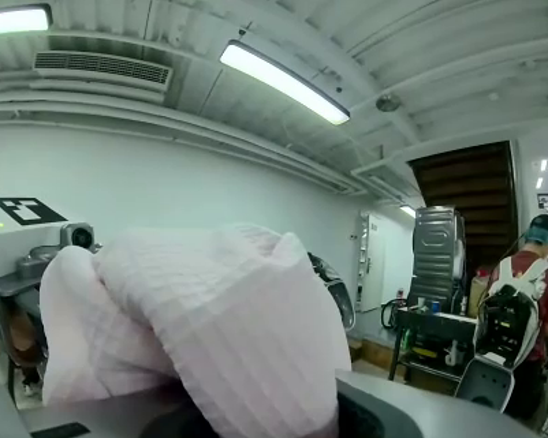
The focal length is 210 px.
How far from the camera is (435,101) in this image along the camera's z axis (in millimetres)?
1659

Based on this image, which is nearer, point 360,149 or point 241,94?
point 241,94

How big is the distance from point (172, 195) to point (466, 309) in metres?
3.250

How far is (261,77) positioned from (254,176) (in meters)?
1.479

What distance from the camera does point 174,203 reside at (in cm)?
225.5

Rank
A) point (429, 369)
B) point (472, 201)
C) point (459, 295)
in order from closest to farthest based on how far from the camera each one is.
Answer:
point (429, 369)
point (459, 295)
point (472, 201)

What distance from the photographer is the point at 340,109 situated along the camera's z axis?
5.603ft

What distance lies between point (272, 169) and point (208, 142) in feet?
3.123

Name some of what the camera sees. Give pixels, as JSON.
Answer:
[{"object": "backpack", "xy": [518, 321]}]

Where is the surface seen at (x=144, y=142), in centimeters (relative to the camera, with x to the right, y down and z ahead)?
(-145.8, -91.7, 215.9)

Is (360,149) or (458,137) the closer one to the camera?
(458,137)

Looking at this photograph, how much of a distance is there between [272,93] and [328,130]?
85.2 centimetres

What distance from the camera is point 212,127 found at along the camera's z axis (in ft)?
6.918

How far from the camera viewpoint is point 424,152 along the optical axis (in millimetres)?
2152

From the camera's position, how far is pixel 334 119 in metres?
1.827

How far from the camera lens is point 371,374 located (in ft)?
5.674

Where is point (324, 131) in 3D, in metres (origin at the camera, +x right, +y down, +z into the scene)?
(0.621, -1.124, 2.556)

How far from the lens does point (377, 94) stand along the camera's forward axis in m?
1.575
